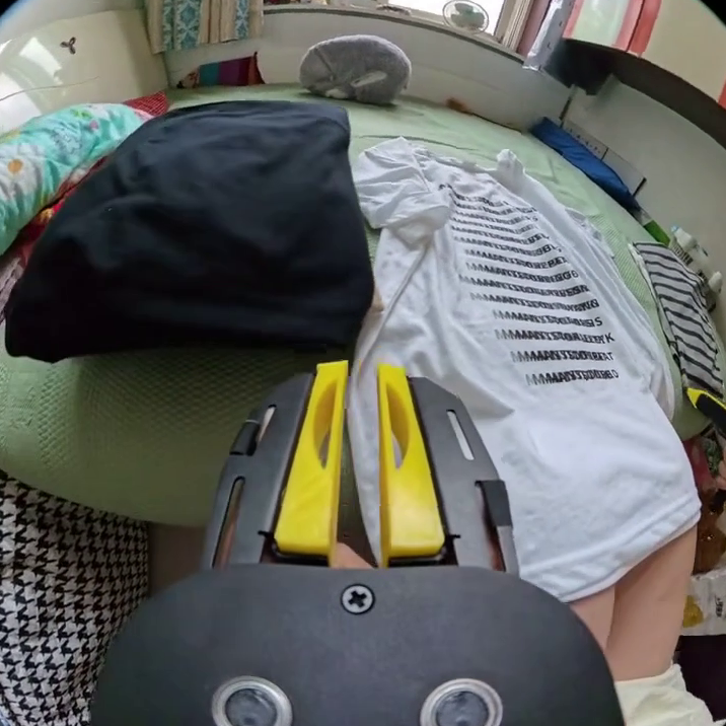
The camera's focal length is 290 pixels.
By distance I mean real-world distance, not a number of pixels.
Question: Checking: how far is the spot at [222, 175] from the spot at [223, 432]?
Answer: 0.245 m

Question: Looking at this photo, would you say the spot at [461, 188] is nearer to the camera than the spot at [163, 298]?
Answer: No

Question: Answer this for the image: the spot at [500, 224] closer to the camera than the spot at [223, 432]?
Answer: No

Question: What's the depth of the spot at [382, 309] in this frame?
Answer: 0.318 m

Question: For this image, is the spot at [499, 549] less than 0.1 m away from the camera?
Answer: Yes

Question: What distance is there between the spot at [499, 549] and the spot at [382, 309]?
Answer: 0.281 m

